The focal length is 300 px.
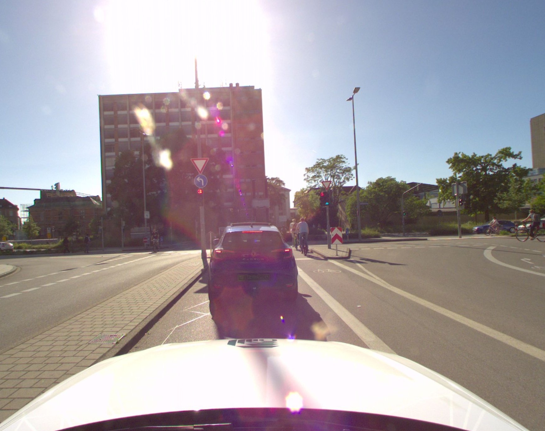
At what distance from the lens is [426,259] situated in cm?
1260

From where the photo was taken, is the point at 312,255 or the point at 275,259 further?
the point at 312,255

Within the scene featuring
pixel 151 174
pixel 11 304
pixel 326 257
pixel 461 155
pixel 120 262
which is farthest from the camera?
pixel 151 174

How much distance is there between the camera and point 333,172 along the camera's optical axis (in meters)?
67.2

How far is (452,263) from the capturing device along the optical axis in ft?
37.3

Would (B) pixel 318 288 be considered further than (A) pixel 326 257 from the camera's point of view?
No

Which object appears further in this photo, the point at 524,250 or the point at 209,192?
the point at 209,192

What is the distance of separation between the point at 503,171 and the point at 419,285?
51.2 meters

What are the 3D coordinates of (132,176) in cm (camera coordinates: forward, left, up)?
(4867, 2335, 644)

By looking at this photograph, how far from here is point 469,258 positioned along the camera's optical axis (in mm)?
12434

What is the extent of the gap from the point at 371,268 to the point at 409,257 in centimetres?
388

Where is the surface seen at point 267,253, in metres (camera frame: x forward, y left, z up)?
(5.74, 0.13, -0.71)

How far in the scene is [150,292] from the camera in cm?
642

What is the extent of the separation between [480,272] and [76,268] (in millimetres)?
15343

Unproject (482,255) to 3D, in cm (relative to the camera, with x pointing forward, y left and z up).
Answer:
(1319, -851, -165)

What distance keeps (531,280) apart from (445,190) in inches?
1852

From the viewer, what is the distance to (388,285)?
761 cm

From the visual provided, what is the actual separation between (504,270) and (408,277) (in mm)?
3397

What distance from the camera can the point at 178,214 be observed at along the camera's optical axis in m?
49.9

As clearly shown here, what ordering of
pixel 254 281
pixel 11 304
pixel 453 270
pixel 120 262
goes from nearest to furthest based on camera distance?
pixel 254 281
pixel 11 304
pixel 453 270
pixel 120 262

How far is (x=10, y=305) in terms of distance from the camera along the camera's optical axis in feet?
19.7

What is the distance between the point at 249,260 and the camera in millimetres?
5706

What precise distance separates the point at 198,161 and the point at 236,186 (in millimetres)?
66171
